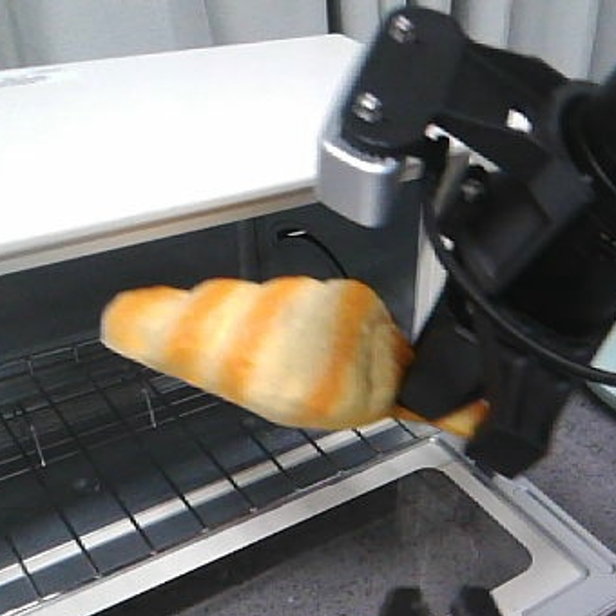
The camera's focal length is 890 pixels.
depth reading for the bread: 32.9 cm
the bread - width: 5.0 cm
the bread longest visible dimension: 11.2 cm
